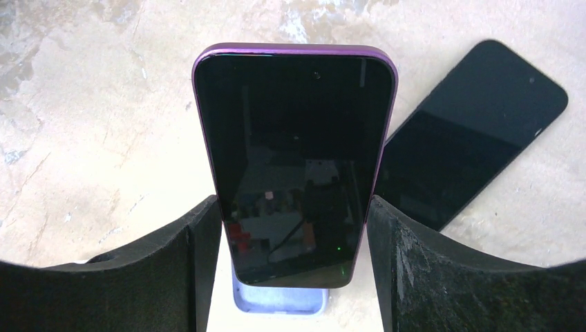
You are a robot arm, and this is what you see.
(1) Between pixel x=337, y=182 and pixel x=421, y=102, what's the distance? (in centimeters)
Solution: approx. 12.4 cm
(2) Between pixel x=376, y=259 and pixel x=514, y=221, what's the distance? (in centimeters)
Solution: approx. 14.0 cm
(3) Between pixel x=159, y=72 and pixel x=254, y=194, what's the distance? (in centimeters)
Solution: approx. 18.7 cm
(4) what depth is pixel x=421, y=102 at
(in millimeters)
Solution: approx. 215 mm
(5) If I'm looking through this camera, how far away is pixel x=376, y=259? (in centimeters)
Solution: approx. 12.8 cm
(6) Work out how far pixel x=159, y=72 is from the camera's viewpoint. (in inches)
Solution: approx. 10.2 in
